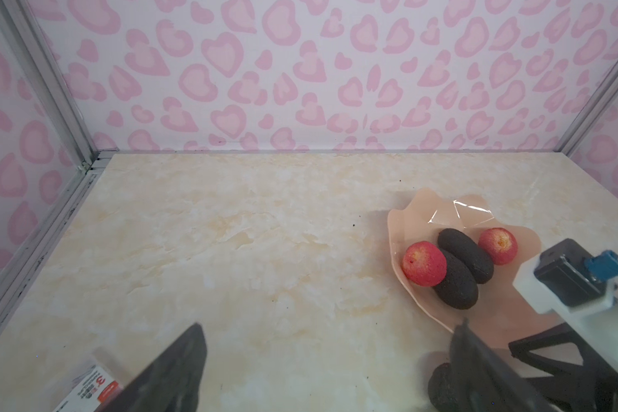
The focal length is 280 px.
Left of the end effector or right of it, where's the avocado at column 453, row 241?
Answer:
right
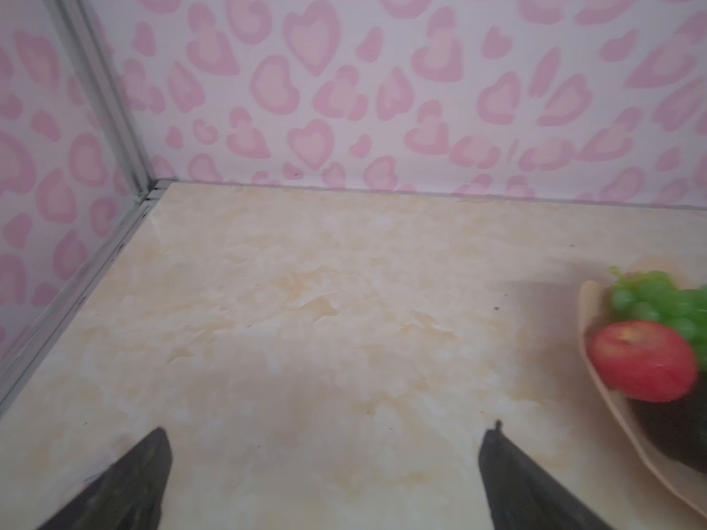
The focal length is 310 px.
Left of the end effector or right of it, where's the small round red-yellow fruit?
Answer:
right
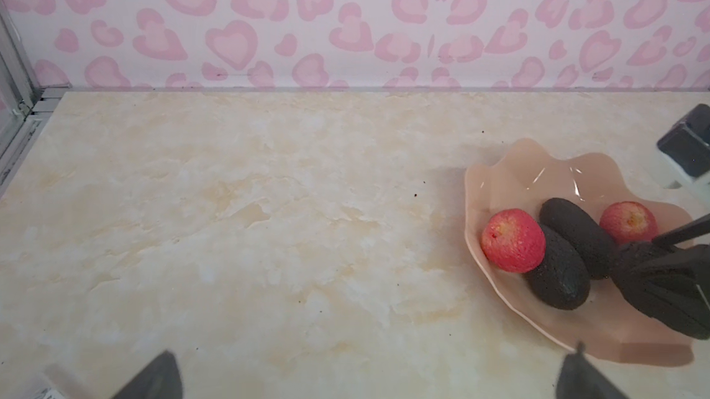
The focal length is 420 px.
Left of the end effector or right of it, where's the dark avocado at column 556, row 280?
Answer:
right
